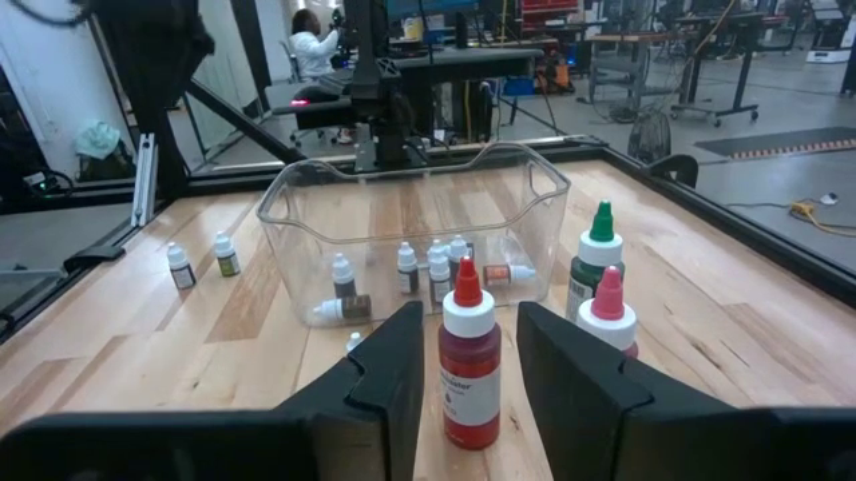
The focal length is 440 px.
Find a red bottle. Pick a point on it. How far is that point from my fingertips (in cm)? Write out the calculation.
Where the fingertips would meet: at (471, 316), depth ≈ 10.9 cm
Red bottle: at (468, 354), depth ≈ 22.4 cm
Ahead = object depth - fingertip depth = 22.4 - 10.9 = 11.5 cm
Right of the fingertips ≈ 1.0 cm
Down from the fingertips ≈ 4.0 cm
Total distance = sqrt(ahead^2 + right^2 + down^2) = sqrt(11.5^2 + 1.0^2 + 4.0^2) = 12.2 cm
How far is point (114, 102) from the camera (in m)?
3.213
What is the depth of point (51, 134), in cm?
268.4
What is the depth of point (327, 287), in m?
0.341
